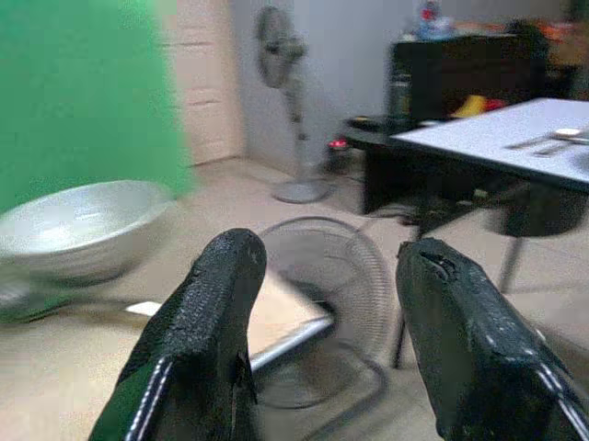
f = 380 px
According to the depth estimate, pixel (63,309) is 352 millimeters from the camera.
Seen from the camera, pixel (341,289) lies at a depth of 880 millimeters.
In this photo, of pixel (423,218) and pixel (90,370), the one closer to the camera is pixel (90,370).
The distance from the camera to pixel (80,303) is 357 millimeters.
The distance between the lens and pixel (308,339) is 306 millimeters.
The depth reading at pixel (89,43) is 457 millimeters.
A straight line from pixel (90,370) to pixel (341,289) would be 648 millimeters long.
